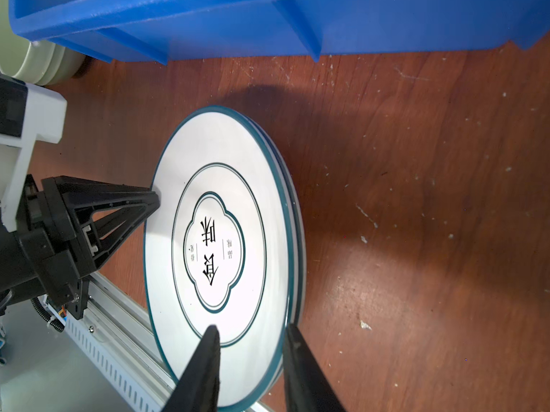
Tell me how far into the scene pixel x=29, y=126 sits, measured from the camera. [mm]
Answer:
Approx. 141 mm
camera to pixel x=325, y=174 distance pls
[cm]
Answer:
Approx. 18.1 cm
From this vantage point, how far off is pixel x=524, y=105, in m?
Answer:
Approx. 0.136 m
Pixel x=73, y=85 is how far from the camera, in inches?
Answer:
Approx. 13.0 in
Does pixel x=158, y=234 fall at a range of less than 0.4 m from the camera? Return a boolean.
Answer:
True
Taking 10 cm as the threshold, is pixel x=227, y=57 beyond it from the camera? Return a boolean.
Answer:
True
